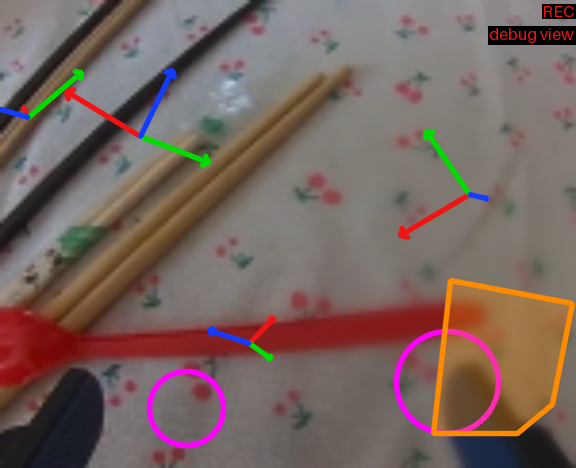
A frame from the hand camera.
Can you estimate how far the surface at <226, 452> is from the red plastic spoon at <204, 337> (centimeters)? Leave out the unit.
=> 3.9
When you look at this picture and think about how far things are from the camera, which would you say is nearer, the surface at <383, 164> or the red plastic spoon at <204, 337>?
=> red plastic spoon at <204, 337>
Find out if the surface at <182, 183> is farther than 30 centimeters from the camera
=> nope
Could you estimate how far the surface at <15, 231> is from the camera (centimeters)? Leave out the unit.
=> 17.9
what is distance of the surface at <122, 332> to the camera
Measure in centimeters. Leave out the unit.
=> 17.0
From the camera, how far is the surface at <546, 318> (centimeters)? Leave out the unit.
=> 17.7
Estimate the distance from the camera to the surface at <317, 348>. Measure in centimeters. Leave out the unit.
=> 17.1
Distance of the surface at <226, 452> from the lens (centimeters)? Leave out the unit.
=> 15.7
